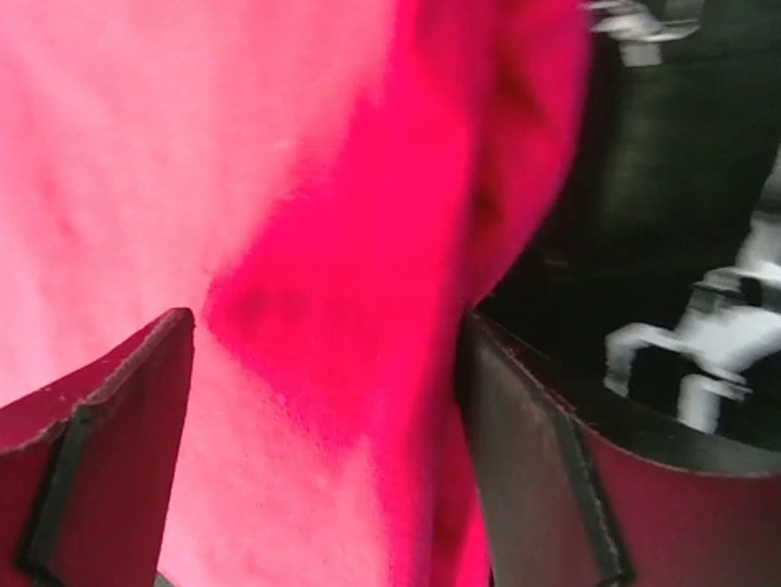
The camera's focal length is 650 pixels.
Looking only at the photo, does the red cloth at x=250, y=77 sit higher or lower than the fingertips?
higher
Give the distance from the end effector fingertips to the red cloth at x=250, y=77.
5.6 centimeters
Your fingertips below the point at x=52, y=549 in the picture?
no
